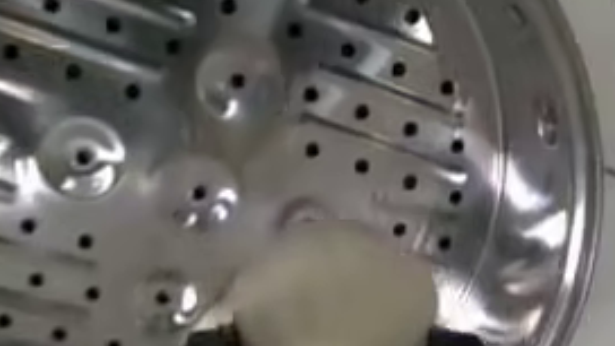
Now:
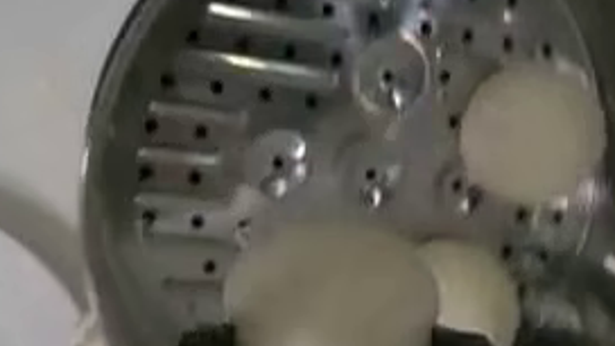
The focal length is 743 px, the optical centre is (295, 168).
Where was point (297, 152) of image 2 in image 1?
[107, 150]
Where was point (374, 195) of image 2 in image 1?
[198, 219]
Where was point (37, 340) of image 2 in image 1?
out of view
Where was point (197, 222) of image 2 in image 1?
out of view
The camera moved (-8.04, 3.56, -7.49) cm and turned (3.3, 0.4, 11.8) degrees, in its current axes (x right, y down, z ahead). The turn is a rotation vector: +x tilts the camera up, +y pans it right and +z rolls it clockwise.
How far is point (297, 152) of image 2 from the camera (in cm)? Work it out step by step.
Match in image 1: (107, 150)
Lens distortion: small
Without the rotation = (107, 150) rotated by (-3.3, -0.4, -11.8) degrees = (106, 232)
Shift in x = 106 - 297 = -191 px
Pixels from centre = 106 - 295 = -189 px
Depth = (focal length * move right - pixels from centre * move ahead) / shift = (743 * (-8.04) - (-189) * (-7.49)) / (-191) = (-5973.72 - 1415.61) / (-191) = -7389.33 / (-191) = 38.7 cm
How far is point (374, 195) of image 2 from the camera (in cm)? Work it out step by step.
Match in image 1: (198, 219)
Lens distortion: small
Without the rotation = (198, 219) rotated by (-3.3, -0.4, -11.8) degrees = (209, 281)
Shift in x = 209 - 374 = -165 px
Pixels from centre = 209 - 295 = -86 px
Depth = (focal length * move right - pixels from centre * move ahead) / shift = (743 * (-8.04) - (-86) * (-7.49)) / (-165) = (-5973.72 - 644.14) / (-165) = -6617.86 / (-165) = 40.1 cm
